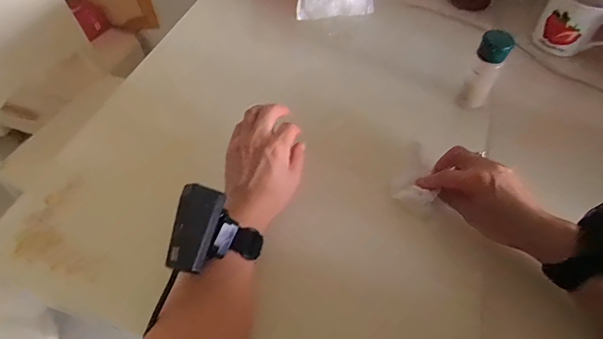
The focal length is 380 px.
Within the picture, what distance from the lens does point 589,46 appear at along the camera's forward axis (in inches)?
24.10

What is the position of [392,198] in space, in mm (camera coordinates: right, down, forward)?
(100, 32, 419)

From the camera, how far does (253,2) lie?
2.334 ft

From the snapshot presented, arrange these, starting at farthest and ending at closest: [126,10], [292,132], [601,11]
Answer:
[126,10] > [601,11] > [292,132]

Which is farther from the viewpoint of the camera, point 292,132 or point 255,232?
point 292,132

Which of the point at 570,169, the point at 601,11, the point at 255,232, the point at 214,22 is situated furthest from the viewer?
the point at 214,22

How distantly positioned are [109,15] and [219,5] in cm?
68.0

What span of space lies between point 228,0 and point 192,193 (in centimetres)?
55.7

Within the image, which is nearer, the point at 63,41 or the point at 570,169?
the point at 570,169

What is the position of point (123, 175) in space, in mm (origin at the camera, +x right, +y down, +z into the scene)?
(-207, 7, 443)

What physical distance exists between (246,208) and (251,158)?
0.155 ft

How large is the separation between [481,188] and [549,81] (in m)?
0.315

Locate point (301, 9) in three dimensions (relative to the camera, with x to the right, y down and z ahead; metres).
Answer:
(0.000, -0.263, 0.625)

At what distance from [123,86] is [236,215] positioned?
16.27 inches

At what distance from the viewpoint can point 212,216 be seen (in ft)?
1.038

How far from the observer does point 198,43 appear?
0.817m

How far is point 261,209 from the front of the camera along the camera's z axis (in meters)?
0.365

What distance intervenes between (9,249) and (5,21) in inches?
28.46

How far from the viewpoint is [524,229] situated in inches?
14.42

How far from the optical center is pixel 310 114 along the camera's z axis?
0.763m

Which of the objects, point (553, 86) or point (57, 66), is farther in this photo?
point (57, 66)

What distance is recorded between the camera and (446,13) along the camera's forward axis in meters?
0.677

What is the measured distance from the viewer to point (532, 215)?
36.2 centimetres
